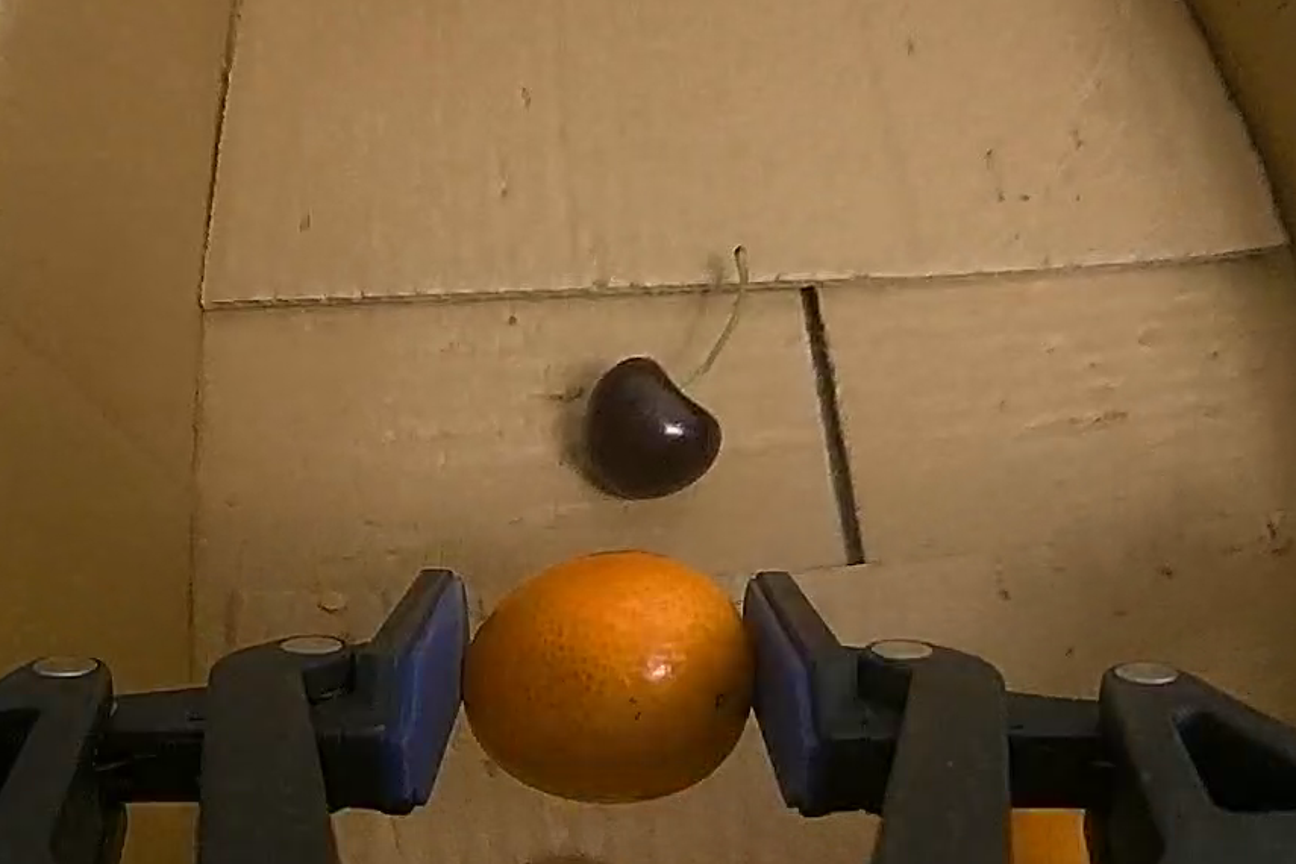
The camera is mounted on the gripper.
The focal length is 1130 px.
If the camera fired its flash, would the dark cherry seen at (654, 446) catch more of that light than the orange seen at (608, 672)?
Answer: no
Sorting the dark cherry seen at (654, 446) and the orange seen at (608, 672) by pixel row counted from the top, smallest first, which ends up first in the list: the dark cherry seen at (654, 446) or the orange seen at (608, 672)?
Answer: the dark cherry
Which has less clearance from the photo's top edge, the dark cherry seen at (654, 446) or the orange seen at (608, 672)?
Answer: the dark cherry
Relative to the orange seen at (608, 672), does the dark cherry seen at (654, 446) belong to the foreground or the background of the shot?
Answer: the background
